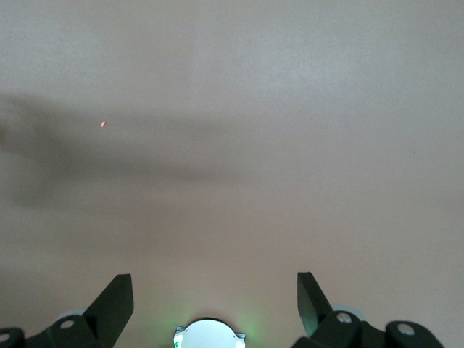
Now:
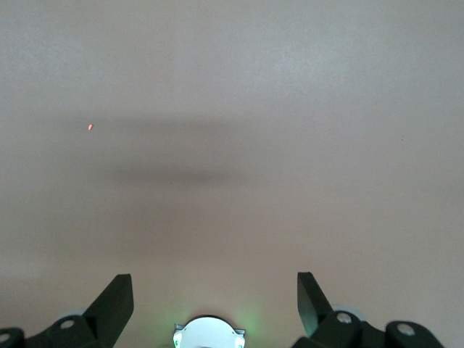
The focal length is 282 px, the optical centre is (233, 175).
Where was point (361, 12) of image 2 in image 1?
[381, 24]
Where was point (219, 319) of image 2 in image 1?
[220, 322]
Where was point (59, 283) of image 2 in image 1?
[61, 279]
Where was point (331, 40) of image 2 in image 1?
[350, 51]
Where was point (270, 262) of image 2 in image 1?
[275, 267]
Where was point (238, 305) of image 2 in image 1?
[240, 309]
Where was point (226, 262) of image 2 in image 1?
[231, 266]
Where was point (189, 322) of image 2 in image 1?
[190, 324]
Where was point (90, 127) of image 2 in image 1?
[103, 124]
